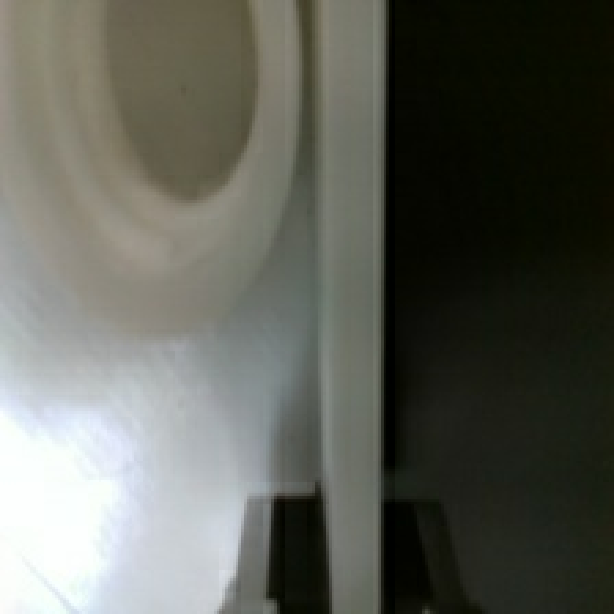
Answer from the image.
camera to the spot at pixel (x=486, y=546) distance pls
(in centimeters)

I'd estimate 11.1cm.

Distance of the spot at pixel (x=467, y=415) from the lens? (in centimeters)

The depth is 10.4cm.

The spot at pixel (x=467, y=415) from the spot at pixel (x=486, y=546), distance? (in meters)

Around 0.022m.

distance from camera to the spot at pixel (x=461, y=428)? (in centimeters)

10.4cm or so.

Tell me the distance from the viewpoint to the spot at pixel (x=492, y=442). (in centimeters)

Depth: 10.5cm.

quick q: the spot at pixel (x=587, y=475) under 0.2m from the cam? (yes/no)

Yes

